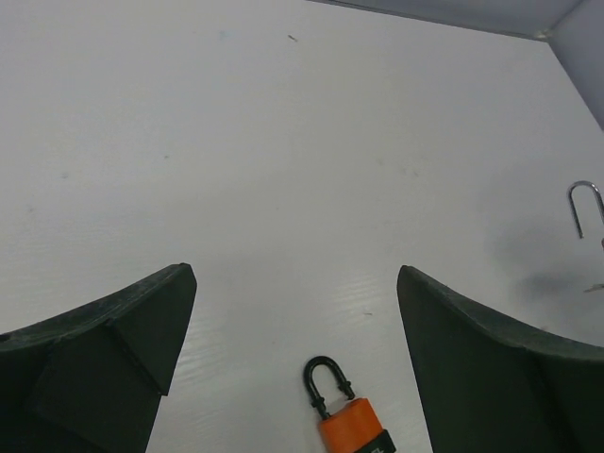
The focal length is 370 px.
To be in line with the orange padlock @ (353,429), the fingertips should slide 3.9 cm to the right.
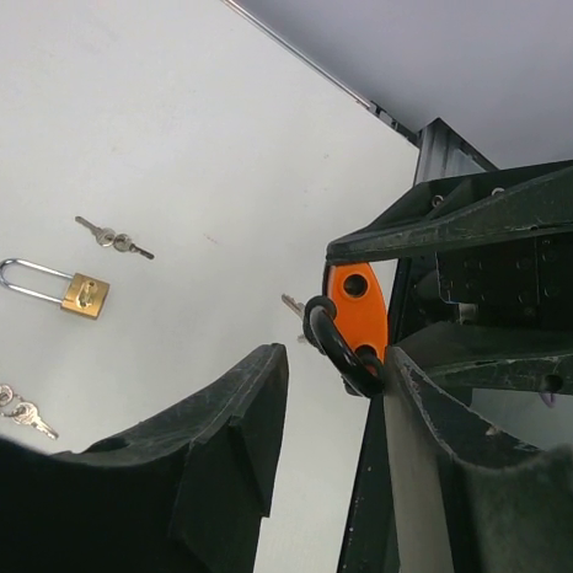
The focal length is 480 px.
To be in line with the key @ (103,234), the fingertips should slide 20.2 cm to the left.
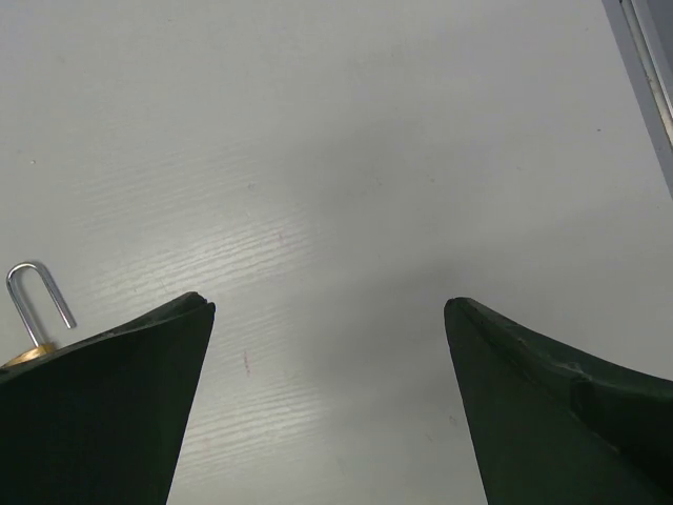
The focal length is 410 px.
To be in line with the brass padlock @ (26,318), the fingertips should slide 19.6 cm to the left.
